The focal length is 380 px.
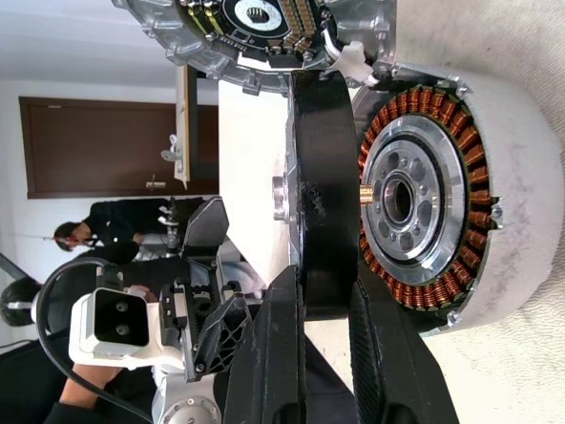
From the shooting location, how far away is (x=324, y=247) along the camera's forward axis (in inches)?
3.24

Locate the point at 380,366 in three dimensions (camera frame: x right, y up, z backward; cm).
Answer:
(1.7, -2.7, -6.5)

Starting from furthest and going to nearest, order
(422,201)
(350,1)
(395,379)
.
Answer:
(422,201), (350,1), (395,379)

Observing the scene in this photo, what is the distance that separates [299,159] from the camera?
0.085 metres

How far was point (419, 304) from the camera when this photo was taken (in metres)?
0.140

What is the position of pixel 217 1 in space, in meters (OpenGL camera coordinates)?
(-0.018, 0.058, -0.104)

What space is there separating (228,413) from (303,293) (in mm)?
33

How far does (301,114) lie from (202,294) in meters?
0.192

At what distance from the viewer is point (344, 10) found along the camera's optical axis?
0.096 m

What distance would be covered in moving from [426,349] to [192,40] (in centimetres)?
10.2

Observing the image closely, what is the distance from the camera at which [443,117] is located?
0.123 metres

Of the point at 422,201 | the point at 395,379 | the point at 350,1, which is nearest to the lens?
the point at 395,379

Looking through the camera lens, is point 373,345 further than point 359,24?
No

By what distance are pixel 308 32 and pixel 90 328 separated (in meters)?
0.186

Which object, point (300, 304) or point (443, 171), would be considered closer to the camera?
point (300, 304)

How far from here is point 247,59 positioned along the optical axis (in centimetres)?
11.7

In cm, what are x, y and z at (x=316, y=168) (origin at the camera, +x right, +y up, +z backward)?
(0.7, 1.0, -8.3)

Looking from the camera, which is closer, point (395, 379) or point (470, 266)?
point (395, 379)

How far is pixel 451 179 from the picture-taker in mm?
122

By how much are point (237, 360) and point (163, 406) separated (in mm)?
223

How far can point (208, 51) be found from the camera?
11.4cm

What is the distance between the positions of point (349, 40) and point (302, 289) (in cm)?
7.0

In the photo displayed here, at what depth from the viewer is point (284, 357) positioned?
0.066 metres
